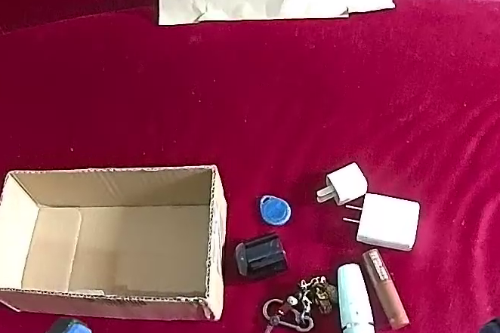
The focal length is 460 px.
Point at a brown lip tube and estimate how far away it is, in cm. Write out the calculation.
Position in the image: (383, 285)
Edge pixels: (367, 251), (403, 327)
Span in the image = √((403 − 367)² + (327 − 251)²) = 84 px
True span ≈ 7.2 cm
Depth = focal length × true span / span in the image = 460 × 7.2 / 84 = 39.4 cm
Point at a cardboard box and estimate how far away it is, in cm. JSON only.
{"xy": [98, 241], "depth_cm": 41.5}
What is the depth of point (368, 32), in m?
0.53
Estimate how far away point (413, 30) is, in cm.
53.2
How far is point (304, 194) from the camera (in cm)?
43.6
